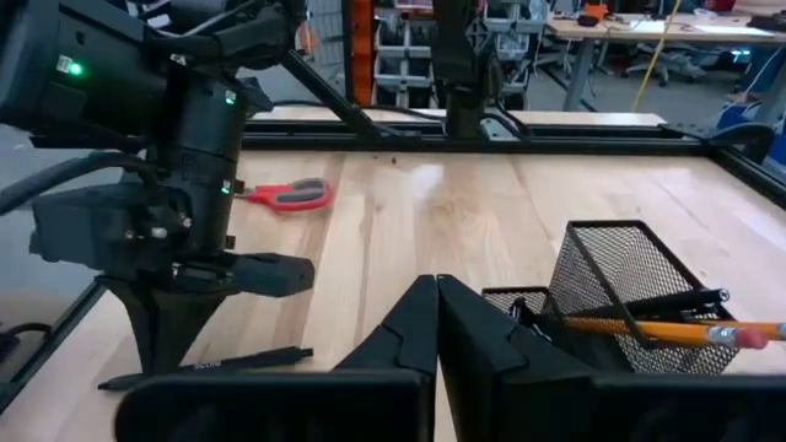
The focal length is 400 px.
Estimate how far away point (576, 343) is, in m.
0.26
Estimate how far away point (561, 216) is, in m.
0.45
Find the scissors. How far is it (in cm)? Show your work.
Location: (301, 195)
Edges: (253, 202), (329, 191)
Size in pixels = √((329 − 253)² + (202 − 191)²) = 77 px
Actual size ≈ 9.1 cm
Distance = focal length × actual size / size in pixels = 400 × 9.1 / 77 = 47.3 cm
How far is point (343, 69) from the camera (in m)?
2.34
